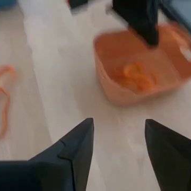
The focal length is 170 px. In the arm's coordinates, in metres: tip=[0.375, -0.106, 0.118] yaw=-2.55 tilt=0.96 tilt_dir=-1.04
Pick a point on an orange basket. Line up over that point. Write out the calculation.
Orange basket: pixel (146, 63)
Where the gripper would land: (104, 167)
Offset right in the picture ≈ 0.073 m
Offset up in the picture ≈ 0.169 m
Picture right, in the arm's axes = (cos(yaw), sin(yaw)) = (cos(-2.55), sin(-2.55)) = (-0.830, -0.558)
Picture up, in the arm's axes = (-sin(yaw), cos(yaw)) = (0.558, -0.830)
Move = offset right × picture right + offset up × picture up = 0.073 × (-0.830, -0.558) + 0.169 × (0.558, -0.830) = (0.034, -0.181) m
New position = tip + move = (0.375, -0.106) + (0.034, -0.181) = (0.409, -0.287) m
Length of the move = √(0.034² + (-0.181)²) = 0.184 m
Lined up before the move (within 0.02 m)? 0.184 ≥ 0.02, so no
